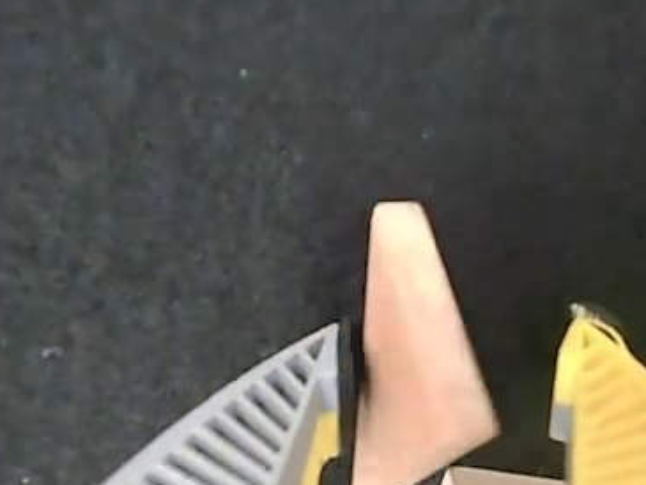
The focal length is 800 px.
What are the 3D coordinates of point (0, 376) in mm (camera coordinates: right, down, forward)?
(-44, 18, 116)

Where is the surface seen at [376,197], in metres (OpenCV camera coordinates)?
(0.007, -0.006, 0.109)

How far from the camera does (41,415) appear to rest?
0.384ft

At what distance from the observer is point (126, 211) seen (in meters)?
0.111

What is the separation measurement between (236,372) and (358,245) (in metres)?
0.025

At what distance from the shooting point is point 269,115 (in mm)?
107

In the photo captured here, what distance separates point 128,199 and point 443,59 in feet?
0.151

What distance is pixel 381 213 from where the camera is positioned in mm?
110

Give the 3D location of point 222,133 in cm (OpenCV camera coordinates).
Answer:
(-1.3, -1.4, 10.8)

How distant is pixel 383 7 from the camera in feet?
0.336

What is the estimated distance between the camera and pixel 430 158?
107mm

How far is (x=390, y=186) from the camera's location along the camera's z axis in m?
0.109

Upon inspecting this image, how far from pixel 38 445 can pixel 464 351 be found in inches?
2.42

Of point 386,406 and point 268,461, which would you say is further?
point 386,406

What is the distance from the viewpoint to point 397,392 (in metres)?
0.116

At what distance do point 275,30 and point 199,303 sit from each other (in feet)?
0.126

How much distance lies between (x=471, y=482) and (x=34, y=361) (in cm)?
6.4

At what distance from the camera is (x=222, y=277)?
113 mm

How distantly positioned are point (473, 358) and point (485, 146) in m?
0.031
